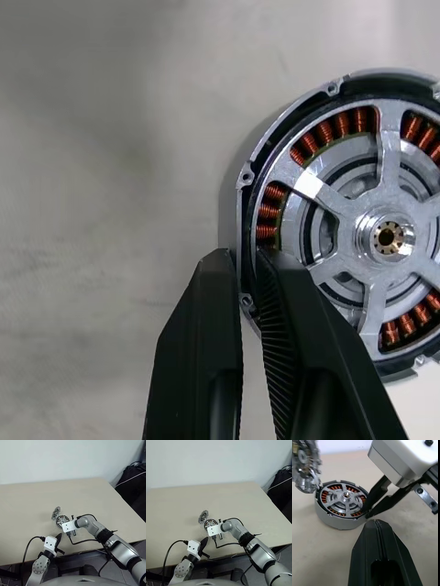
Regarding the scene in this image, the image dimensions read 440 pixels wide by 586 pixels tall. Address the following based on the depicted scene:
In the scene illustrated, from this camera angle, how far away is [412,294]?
0.375 ft

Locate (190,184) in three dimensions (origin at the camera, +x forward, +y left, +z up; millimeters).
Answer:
(114, 9, 11)

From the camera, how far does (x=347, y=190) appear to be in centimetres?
10.7

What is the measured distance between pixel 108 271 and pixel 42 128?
0.044m

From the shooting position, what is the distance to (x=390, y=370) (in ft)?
0.379

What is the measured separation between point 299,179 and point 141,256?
2.01 inches

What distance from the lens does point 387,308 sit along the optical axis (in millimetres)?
113

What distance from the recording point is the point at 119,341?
10.6 centimetres

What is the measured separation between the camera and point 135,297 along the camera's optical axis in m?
0.108

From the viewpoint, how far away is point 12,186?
0.091 meters

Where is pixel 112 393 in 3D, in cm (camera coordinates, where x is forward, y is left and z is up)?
(10.5, 3.2, -5.2)

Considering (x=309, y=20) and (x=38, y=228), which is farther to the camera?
(x=309, y=20)

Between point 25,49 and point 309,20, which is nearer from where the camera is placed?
point 25,49

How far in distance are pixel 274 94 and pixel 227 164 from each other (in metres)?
0.032

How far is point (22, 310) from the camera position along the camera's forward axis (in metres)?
0.094

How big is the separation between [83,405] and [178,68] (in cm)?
10.4

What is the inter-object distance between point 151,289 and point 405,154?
85mm

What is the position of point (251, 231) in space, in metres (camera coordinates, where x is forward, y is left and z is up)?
(0.103, -0.009, -0.003)

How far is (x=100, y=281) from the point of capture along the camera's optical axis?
0.337 ft

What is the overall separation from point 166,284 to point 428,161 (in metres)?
0.087
